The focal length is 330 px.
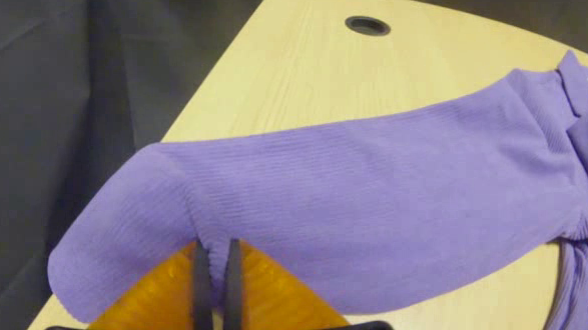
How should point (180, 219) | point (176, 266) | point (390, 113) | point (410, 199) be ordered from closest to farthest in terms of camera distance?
point (176, 266) → point (180, 219) → point (410, 199) → point (390, 113)

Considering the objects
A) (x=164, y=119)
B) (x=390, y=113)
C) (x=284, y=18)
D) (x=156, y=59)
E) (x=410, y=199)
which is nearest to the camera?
(x=410, y=199)

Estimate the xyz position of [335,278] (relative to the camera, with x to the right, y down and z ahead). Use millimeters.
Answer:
(25, 69, 163)

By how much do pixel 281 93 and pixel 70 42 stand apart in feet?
1.95

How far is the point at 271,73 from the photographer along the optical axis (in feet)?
0.89

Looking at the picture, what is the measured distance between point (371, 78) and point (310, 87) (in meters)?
0.06

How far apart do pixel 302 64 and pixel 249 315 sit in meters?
0.25

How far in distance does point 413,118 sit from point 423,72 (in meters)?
0.09

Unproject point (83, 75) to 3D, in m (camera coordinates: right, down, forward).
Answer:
(-0.488, -0.229, 0.603)

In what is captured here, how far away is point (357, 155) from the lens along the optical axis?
0.21m

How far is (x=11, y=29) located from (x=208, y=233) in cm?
60.5

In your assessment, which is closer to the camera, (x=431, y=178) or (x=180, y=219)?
(x=180, y=219)

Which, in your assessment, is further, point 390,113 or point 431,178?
point 390,113

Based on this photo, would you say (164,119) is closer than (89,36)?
No

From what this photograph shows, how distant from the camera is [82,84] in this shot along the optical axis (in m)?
0.61

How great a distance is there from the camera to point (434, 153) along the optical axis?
22.0 centimetres

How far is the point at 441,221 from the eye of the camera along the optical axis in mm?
188

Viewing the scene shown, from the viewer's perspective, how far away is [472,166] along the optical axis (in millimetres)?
216

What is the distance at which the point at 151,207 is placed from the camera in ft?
0.50

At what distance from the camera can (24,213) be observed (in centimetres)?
52.6

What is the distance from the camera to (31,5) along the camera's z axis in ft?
1.26

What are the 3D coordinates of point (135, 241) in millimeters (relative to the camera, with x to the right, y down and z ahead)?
(-76, 47, 144)

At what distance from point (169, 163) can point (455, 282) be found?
190 millimetres
